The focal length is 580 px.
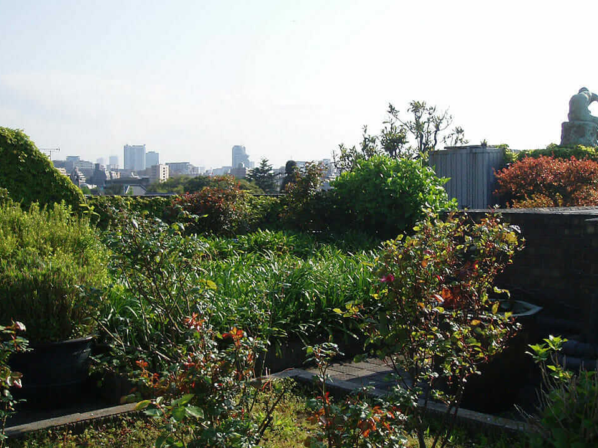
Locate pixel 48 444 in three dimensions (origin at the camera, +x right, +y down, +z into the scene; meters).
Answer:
(-1.40, 1.24, 3.34)

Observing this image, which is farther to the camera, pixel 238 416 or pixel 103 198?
pixel 103 198

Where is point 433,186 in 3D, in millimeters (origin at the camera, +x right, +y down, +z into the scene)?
(2064, -567, 8755)

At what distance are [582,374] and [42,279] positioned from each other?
351cm

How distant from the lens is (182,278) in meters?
3.25

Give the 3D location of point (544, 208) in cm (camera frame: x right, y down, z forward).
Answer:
(229, -14, 530)

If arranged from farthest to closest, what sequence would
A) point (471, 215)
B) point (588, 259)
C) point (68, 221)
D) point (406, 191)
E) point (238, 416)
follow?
point (406, 191)
point (68, 221)
point (471, 215)
point (588, 259)
point (238, 416)

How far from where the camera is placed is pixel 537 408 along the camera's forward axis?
2.52 metres

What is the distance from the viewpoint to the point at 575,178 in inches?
422

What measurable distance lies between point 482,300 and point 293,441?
1.39 m

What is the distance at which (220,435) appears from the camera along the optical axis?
2.22 m

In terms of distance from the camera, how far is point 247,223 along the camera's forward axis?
9666 mm

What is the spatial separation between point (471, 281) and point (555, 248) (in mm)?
1517

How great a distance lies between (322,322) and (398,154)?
50.3 ft

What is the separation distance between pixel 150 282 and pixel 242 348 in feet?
3.24

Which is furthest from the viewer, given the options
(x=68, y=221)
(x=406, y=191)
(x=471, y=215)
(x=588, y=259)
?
(x=406, y=191)

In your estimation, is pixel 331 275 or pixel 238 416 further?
pixel 331 275

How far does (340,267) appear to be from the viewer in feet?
20.7

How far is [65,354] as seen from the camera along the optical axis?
410 centimetres

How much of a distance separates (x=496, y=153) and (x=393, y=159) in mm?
5151

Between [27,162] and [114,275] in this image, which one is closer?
[114,275]

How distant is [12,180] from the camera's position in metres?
9.68

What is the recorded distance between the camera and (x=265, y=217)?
10126 mm
